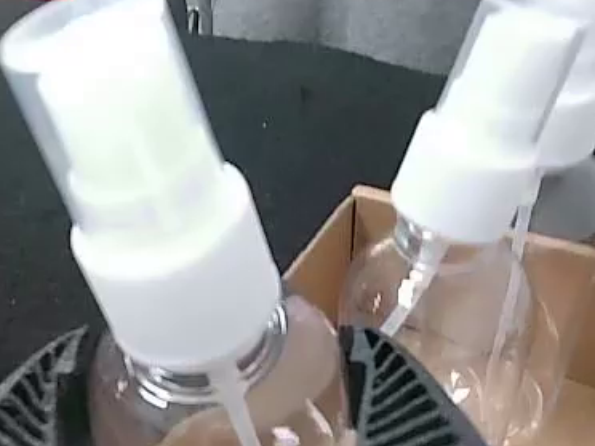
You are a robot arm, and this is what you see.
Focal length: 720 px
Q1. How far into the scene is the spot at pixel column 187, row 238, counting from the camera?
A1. approximately 0.090 m

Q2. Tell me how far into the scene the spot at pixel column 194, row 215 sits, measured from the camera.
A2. approximately 0.090 m

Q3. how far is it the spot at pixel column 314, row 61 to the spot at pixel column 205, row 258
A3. approximately 0.364 m

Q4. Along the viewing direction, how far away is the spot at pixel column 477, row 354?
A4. approximately 0.168 m

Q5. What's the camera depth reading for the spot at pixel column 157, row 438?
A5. approximately 0.109 m

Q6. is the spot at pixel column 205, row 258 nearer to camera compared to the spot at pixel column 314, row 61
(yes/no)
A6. yes

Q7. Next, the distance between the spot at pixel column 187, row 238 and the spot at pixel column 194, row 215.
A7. approximately 0.003 m

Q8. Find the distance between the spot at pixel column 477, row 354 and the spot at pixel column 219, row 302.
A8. approximately 0.091 m

